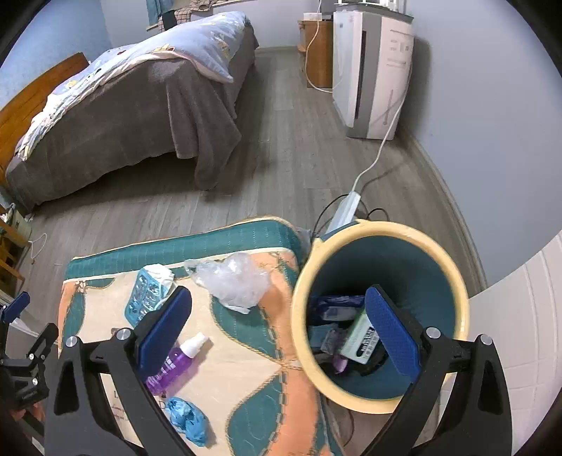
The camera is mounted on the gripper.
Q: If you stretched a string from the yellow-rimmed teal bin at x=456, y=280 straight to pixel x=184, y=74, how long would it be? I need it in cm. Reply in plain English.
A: About 76.5 centimeters, straight-line.
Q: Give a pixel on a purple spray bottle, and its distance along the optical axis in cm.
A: x=175, y=361, 21.2 centimeters
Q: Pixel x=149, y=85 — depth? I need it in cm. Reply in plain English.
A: It's 44.5 centimeters away.
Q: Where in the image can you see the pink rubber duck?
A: I can't answer that: there isn't a pink rubber duck in the photo.
